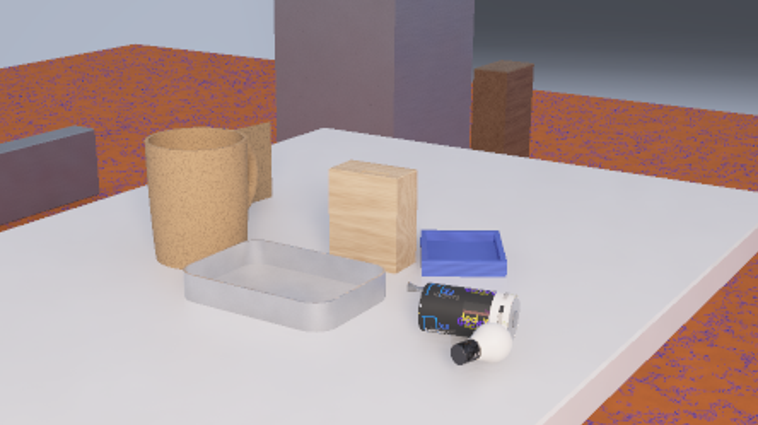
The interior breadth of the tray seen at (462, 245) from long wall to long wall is 5.6 cm.
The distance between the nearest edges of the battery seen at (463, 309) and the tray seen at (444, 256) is 8.9 cm.
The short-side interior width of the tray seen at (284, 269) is 9.0 cm.
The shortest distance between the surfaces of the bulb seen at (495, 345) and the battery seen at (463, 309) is 0.6 cm.
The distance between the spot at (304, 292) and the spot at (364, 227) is 8.0 cm.
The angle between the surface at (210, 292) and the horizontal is 90 degrees.
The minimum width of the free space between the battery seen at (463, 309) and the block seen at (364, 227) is 9.7 cm.
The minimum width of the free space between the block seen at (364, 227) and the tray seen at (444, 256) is 0.4 cm.
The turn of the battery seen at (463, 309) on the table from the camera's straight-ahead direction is 70 degrees.
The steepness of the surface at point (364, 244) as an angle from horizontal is 90 degrees.
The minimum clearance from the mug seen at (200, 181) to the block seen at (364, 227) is 6.5 cm.
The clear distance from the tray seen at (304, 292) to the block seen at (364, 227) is 3.6 cm.
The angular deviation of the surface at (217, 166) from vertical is 0 degrees.
